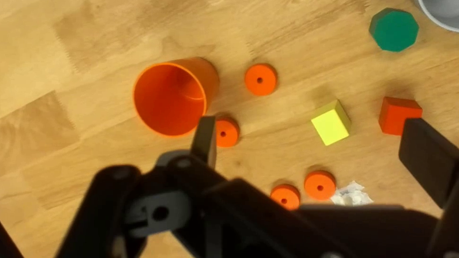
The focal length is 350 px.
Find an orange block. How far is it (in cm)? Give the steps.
Location: (400, 109)
Endpoints: (397, 134), (403, 99)
Size in pixels = sqrt((403 - 397)**2 + (134 - 99)**2) = 36 px
Actual size ~ 3.7 cm
Distance from the camera = focal length * actual size / size in pixels = 350 * 3.7 / 36 = 36.0 cm
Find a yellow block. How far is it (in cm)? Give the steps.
Location: (331, 121)
Endpoints: (322, 107), (341, 139)
Size in pixels = sqrt((341 - 322)**2 + (139 - 107)**2) = 37 px
Actual size ~ 4.0 cm
Distance from the camera = focal length * actual size / size in pixels = 350 * 4.0 / 37 = 37.8 cm
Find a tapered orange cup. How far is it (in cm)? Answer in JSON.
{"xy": [175, 88], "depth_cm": 41.8}
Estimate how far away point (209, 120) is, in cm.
14.9
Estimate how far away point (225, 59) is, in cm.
40.3
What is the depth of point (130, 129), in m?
0.456
